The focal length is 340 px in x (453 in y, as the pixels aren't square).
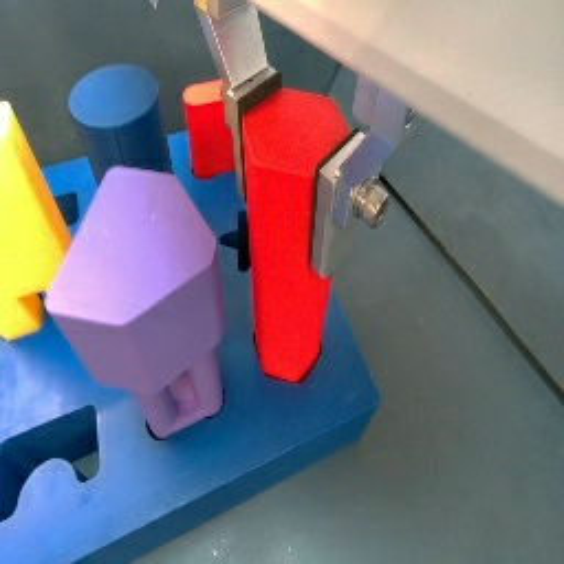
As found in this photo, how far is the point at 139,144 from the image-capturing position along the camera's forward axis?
16.0 cm

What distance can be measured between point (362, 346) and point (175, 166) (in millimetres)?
191

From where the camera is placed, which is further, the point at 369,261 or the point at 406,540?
the point at 369,261

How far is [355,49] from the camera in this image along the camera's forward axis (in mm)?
78

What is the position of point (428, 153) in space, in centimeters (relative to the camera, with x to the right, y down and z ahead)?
(15.0, -9.5, 33.6)

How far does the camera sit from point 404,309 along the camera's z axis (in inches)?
11.62

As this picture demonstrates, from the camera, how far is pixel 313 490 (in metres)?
0.23

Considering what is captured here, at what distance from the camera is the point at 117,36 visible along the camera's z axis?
0.955ft

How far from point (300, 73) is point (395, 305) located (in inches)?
8.83

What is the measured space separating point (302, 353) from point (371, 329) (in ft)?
0.38

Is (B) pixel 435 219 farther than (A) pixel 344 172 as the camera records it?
Yes

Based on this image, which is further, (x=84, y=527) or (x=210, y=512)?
(x=210, y=512)

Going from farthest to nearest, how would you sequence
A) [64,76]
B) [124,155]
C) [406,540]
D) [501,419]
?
[64,76], [501,419], [406,540], [124,155]

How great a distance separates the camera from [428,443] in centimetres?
24.3

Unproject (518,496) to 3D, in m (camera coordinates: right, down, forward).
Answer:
(0.164, 0.109, 0.230)

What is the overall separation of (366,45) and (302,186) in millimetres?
46

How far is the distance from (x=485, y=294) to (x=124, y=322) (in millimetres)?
299

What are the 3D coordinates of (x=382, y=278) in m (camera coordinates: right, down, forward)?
(0.096, -0.002, 0.310)

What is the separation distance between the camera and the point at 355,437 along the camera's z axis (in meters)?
0.23

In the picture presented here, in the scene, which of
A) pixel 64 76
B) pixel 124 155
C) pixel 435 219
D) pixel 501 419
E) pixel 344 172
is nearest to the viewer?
pixel 344 172

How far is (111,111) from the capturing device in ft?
0.51

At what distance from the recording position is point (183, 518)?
0.620ft

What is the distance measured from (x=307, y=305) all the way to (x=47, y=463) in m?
0.15
